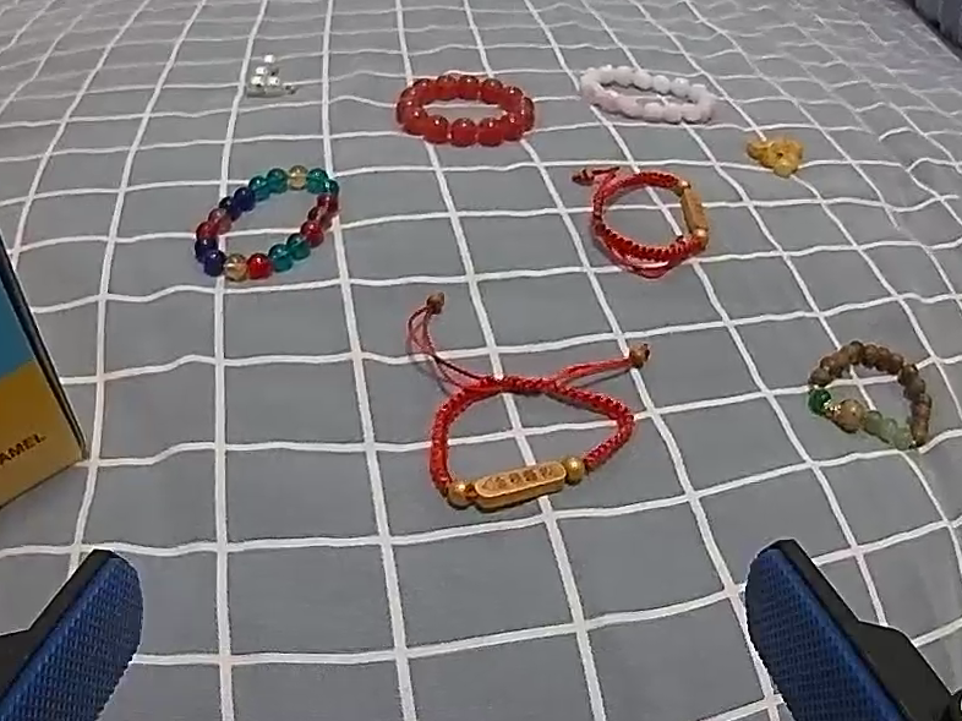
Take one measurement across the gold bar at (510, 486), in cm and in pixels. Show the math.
Physical size ≈ 3.0 cm
Edges: (473, 497), (565, 472)
Apparent size = √((565 - 473)² + (497 - 472)²) = 95 px
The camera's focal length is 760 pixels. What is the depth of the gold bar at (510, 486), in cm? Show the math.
Depth = focal length × physical size / apparent size = 760 × 3.0 / 95 = 24.0 cm
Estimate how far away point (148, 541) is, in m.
0.214
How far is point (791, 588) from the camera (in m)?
0.096
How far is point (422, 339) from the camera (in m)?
0.273
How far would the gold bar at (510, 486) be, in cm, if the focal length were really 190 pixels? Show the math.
Depth = focal length × physical size / apparent size = 190 × 3.0 / 95 = 6.0 cm
